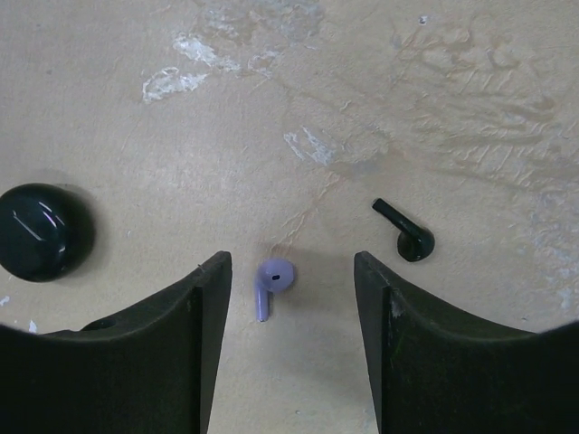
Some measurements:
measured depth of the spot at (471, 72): 6.0 inches
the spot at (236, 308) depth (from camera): 7.0 inches
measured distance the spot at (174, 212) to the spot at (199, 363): 3.7 inches
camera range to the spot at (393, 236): 6.4 inches
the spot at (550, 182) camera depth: 6.0 inches
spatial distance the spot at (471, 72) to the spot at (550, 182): 2.3 inches
